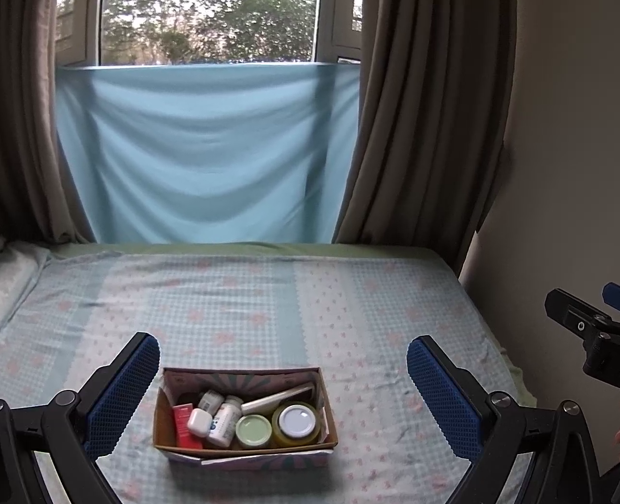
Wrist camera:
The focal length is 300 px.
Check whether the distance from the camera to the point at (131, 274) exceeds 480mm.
yes
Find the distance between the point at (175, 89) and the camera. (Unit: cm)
About 88.0cm from the camera.
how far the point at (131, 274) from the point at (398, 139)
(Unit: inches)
Best guess: 40.1in.
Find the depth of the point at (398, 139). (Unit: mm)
904mm.
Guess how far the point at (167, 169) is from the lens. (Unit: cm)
Looks like 103.0cm.
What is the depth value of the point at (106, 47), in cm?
The depth is 74.6cm.
